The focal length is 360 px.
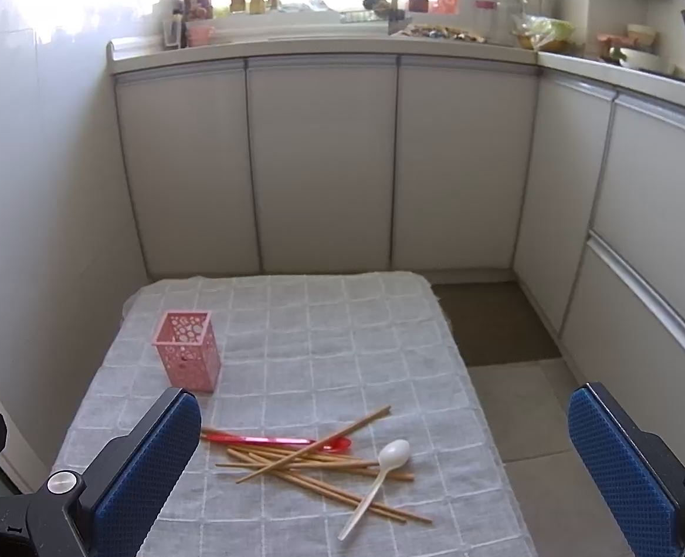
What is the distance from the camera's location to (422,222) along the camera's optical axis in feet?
4.036

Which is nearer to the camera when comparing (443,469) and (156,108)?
(443,469)

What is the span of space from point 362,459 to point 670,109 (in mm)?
742

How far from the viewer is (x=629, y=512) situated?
0.064 m

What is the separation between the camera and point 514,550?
0.359 m

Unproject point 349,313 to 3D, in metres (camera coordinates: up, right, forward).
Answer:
(-0.060, 0.012, 0.723)

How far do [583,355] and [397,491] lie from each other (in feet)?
2.150

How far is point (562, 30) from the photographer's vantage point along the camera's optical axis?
1.048m

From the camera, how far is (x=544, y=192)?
1037mm

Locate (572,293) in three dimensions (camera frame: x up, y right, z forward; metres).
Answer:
(-0.044, 0.564, 0.916)

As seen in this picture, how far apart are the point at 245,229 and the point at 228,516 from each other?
0.923 m

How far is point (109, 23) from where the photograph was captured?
809mm

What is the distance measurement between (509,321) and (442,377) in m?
0.651

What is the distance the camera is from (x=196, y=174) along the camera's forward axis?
3.650 feet

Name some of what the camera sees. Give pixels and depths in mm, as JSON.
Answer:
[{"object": "white spoon", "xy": [377, 483], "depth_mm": 450}, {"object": "red spoon", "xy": [274, 440], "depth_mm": 502}, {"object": "grey checked tablecloth", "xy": [326, 330], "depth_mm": 688}, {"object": "pink perforated holder", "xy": [188, 351], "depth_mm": 554}]

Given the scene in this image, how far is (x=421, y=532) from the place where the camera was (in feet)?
1.290

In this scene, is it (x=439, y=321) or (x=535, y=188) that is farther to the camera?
(x=535, y=188)

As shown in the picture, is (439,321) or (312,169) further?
(312,169)
